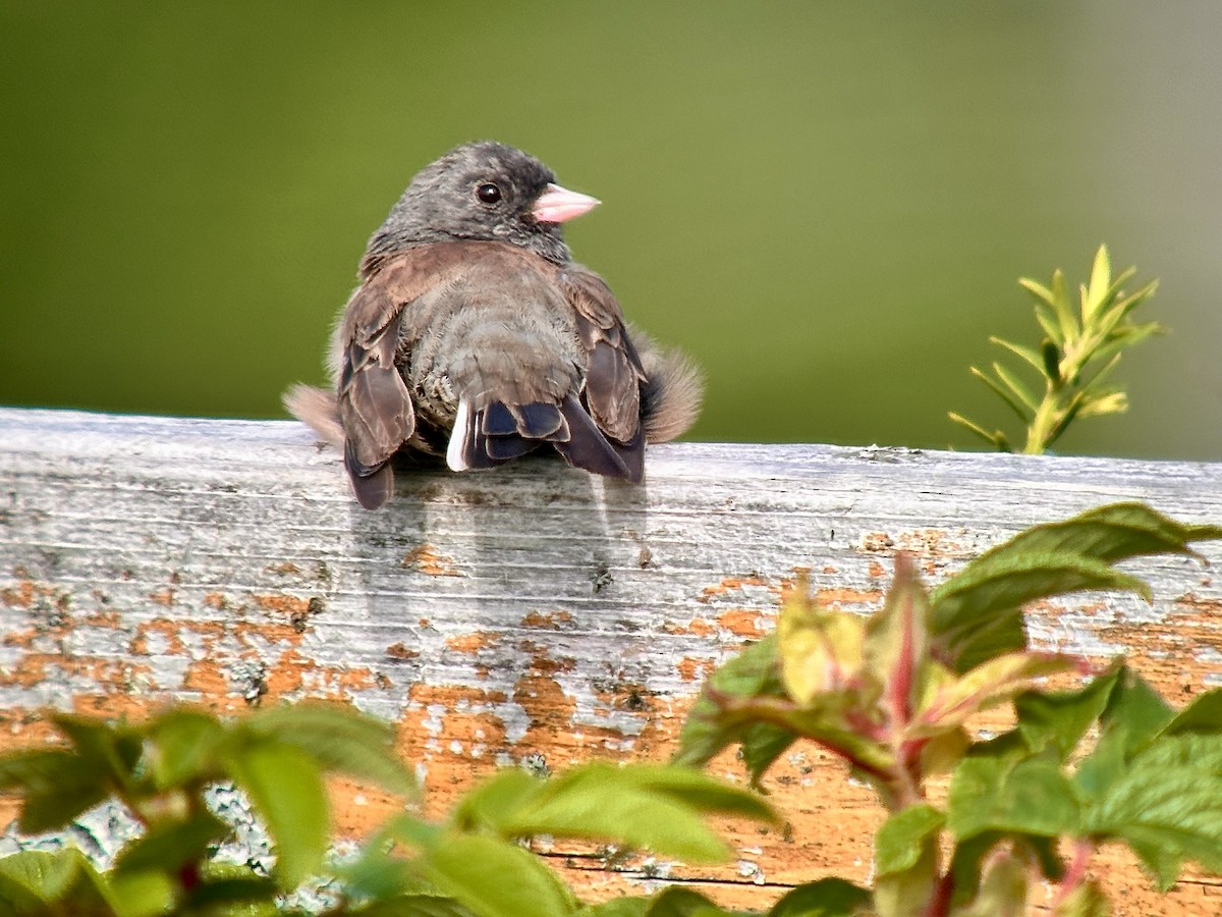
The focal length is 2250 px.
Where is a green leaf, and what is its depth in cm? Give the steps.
Pixel: (633, 808)
Opposite edges: (503, 811), (770, 813)
Size in the image = √((770 - 503)² + (813 - 811)²) = 267 px
True size ≈ 5.0 cm
Distance = focal length × true size / size in the image = 2250 × 5.0 / 267 = 42.1 cm
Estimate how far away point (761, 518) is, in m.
0.62
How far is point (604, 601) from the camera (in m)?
0.61
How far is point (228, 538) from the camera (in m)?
0.62
